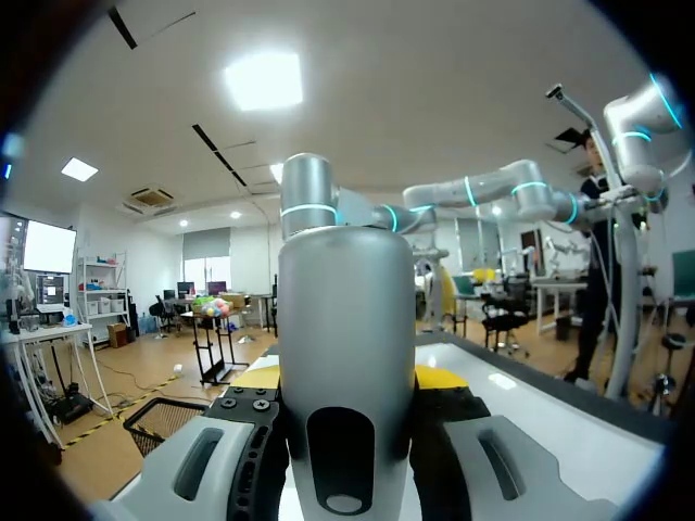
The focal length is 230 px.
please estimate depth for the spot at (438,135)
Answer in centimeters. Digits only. 233.2
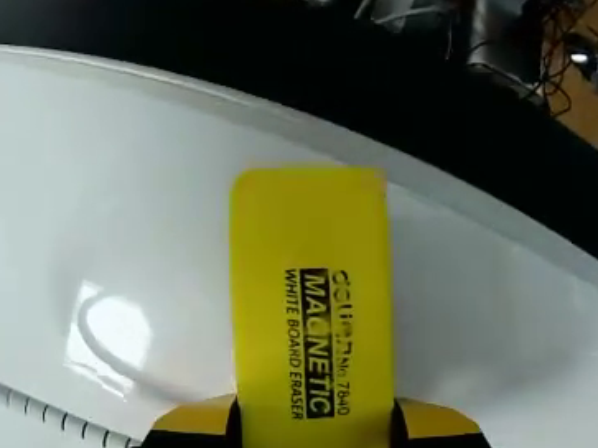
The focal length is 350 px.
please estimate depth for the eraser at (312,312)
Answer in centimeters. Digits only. 9.0
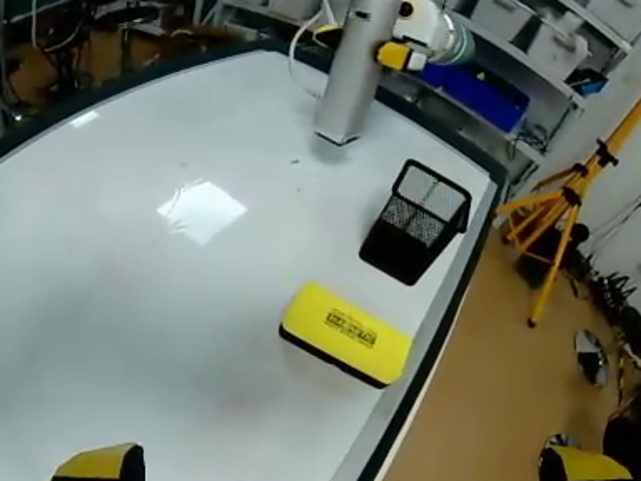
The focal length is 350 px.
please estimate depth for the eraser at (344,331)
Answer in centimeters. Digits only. 28.5
